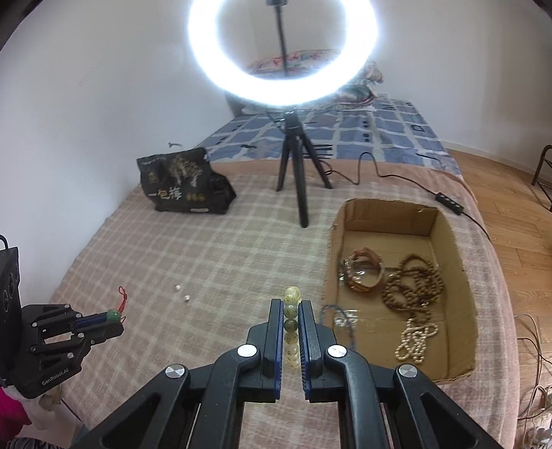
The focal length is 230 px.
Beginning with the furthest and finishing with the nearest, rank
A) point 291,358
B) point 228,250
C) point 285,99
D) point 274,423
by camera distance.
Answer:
point 228,250 > point 285,99 > point 274,423 > point 291,358

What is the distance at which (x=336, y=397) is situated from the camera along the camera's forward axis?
6.1 centimetres

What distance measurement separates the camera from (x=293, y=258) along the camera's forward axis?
0.365 meters

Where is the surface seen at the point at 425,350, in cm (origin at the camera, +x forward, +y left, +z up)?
(20.5, -17.8, -14.6)

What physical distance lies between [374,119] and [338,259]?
0.838m

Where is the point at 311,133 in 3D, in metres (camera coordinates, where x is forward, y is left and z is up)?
(0.820, -0.129, 0.343)

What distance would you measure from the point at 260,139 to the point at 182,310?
2.155 ft

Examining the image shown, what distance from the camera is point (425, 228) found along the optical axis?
1.084ft

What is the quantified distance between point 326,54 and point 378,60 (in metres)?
0.557

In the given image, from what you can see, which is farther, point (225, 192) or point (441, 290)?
point (225, 192)

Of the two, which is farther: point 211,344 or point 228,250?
point 228,250

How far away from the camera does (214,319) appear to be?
0.997ft

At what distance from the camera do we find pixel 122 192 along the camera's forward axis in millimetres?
654

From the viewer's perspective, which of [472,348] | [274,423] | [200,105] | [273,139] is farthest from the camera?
[200,105]

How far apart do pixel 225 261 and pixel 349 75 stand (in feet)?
1.170

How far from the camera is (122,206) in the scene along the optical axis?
2.052 ft

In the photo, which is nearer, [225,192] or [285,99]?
[285,99]

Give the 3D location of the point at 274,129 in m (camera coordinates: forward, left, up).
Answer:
(0.898, 0.009, 0.390)

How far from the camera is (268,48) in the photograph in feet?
4.107

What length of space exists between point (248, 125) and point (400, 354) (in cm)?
105.9

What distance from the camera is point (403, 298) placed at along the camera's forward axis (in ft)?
0.882

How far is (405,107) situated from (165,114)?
1.231m

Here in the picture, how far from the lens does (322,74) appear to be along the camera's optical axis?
0.286 meters
